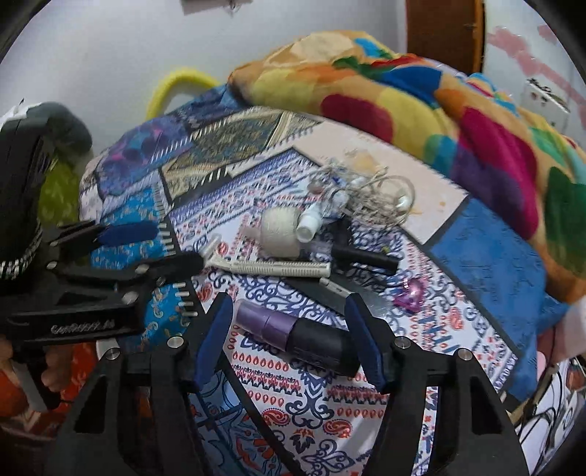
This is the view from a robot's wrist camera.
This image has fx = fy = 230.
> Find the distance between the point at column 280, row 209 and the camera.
6.1 inches
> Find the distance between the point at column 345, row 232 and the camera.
6.7 inches
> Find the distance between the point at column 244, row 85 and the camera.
19.2 inches
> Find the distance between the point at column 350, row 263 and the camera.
6.4 inches
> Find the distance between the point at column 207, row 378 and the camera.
2.7 inches
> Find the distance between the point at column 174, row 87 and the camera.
33.2 inches
